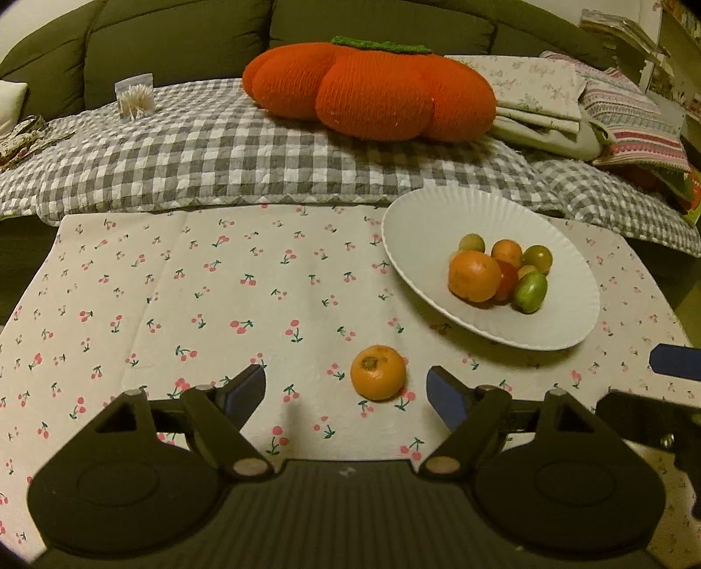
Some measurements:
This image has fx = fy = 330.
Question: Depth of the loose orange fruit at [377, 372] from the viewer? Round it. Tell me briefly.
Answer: Somewhere near 0.19 m.

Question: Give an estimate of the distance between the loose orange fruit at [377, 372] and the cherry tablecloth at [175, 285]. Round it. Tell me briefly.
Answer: roughly 0.19 m

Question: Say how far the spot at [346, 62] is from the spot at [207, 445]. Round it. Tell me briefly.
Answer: About 0.38 m, straight-line.

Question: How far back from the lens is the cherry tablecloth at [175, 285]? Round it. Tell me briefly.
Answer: Depth: 0.26 m.

